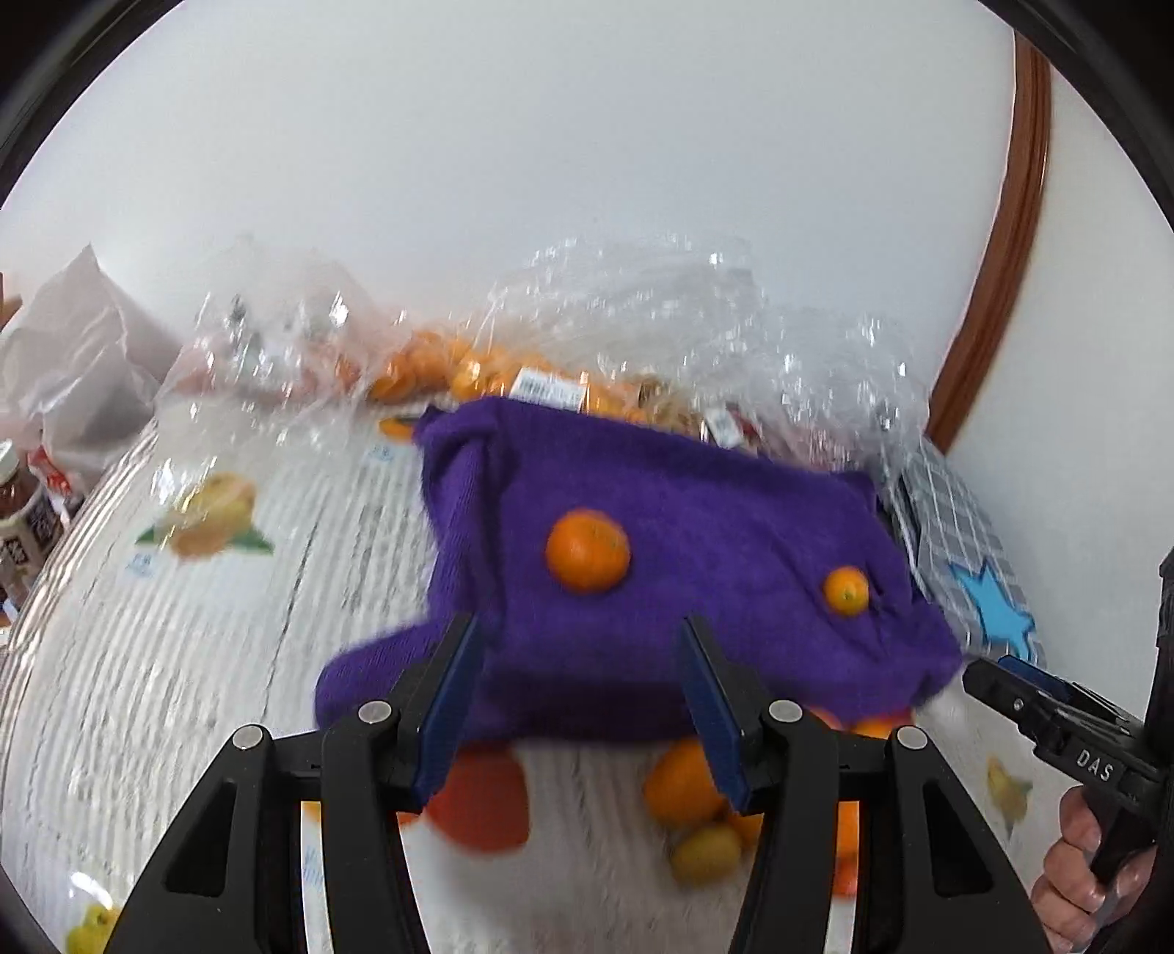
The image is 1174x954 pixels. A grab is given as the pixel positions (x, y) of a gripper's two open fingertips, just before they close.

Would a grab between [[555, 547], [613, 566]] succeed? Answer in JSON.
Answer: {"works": false, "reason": "too_narrow"}

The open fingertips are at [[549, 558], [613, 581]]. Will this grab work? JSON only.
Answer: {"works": false, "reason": "too_narrow"}

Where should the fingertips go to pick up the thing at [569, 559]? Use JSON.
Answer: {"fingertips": [[524, 546], [638, 592]]}

